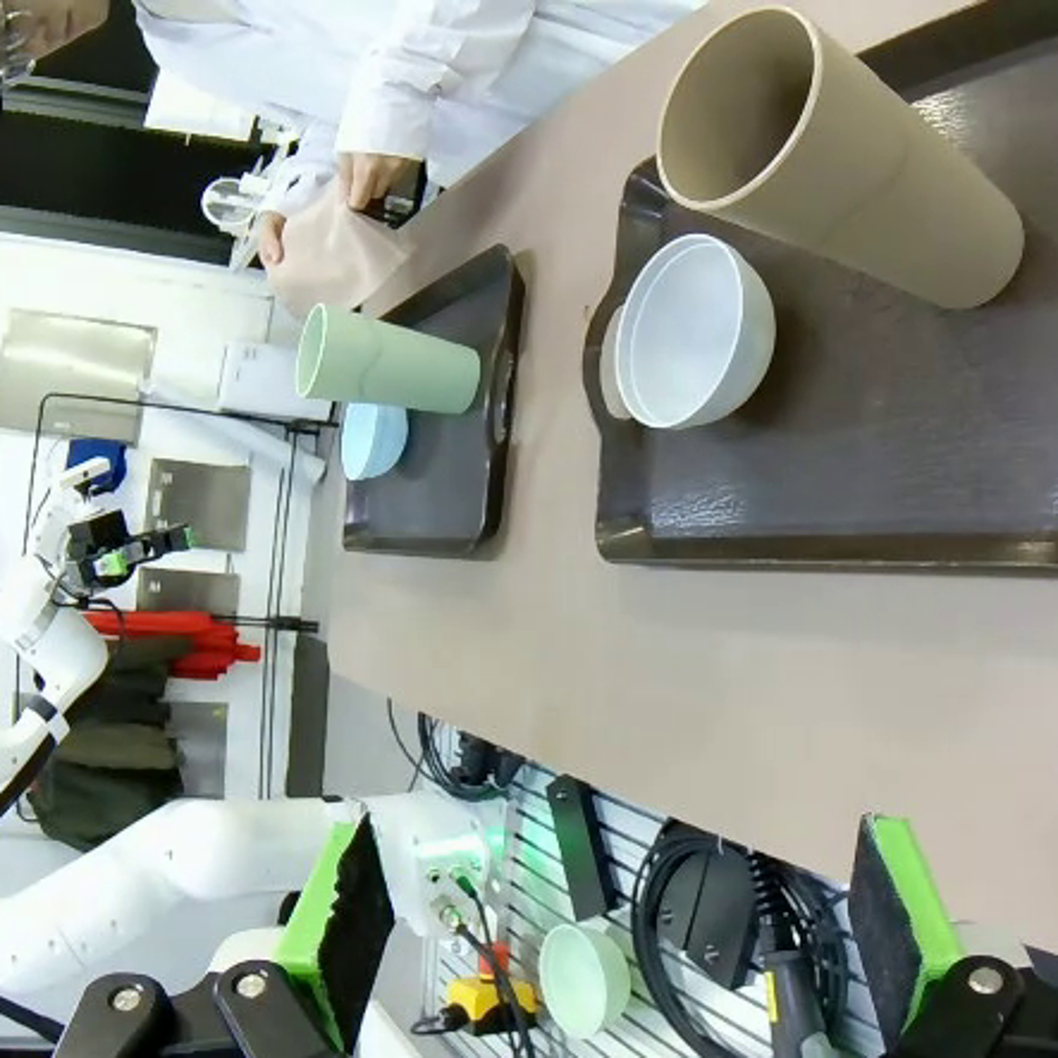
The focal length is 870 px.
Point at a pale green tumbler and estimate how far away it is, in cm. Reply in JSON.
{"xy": [352, 357], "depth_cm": 70.7}
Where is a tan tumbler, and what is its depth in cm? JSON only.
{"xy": [846, 156], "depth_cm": 26.5}
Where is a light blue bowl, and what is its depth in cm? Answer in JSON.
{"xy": [373, 435], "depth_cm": 88.5}
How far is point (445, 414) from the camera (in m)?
0.839
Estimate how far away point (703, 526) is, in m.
0.525
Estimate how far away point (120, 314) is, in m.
3.540
